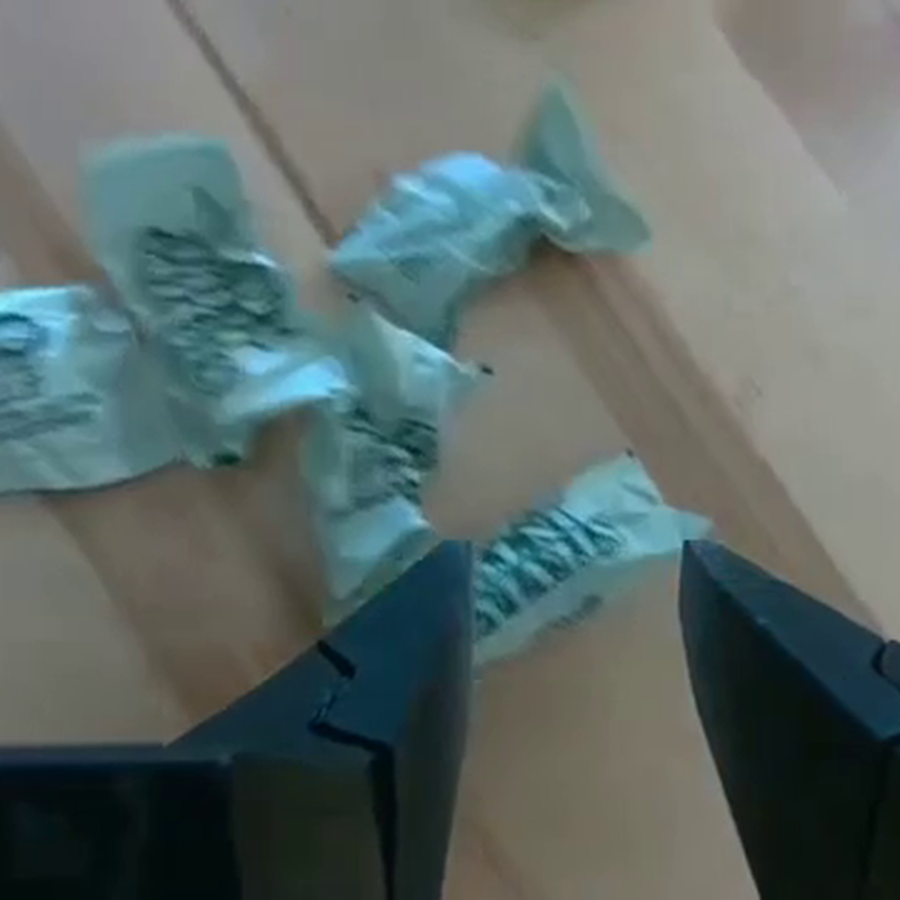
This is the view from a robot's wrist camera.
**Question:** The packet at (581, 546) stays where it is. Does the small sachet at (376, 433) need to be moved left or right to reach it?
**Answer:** right

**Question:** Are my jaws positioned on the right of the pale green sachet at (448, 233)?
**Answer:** yes

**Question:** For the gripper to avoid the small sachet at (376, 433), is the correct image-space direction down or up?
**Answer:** down

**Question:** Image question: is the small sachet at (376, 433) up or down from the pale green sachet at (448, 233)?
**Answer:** down

